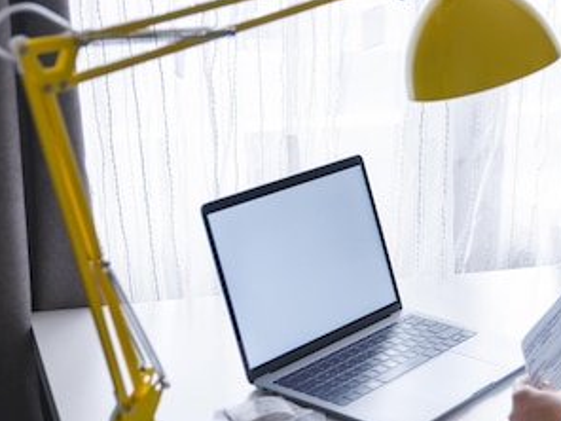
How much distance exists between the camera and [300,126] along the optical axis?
5.99 feet

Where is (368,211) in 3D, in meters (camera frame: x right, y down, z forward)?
(0.11, 0.00, 1.63)

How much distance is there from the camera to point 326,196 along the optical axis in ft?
5.17

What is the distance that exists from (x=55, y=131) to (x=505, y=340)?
722 mm

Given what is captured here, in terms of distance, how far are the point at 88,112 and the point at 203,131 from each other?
6.4 inches

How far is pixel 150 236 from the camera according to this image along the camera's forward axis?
179cm

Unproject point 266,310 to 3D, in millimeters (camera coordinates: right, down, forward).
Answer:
(-17, 117, 1479)

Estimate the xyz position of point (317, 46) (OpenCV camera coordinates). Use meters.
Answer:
(0.05, -0.23, 1.80)

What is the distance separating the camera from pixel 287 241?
4.96ft

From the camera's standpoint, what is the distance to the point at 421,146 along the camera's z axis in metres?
1.86

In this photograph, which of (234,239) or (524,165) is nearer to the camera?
(234,239)

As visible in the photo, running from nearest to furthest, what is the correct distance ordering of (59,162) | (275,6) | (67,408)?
(59,162) < (67,408) < (275,6)

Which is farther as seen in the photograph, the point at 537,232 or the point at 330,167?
the point at 537,232

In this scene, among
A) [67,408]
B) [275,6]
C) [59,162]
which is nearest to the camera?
[59,162]

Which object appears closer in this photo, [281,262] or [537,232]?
[281,262]

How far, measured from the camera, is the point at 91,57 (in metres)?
1.73

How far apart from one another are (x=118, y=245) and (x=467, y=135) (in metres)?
0.55

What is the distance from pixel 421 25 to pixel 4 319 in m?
0.72

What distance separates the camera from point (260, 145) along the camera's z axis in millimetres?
1811

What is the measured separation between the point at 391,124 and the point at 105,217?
1.45 ft

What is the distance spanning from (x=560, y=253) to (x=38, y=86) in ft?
3.66

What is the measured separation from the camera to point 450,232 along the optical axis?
1.91 m

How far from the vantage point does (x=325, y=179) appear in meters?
1.57
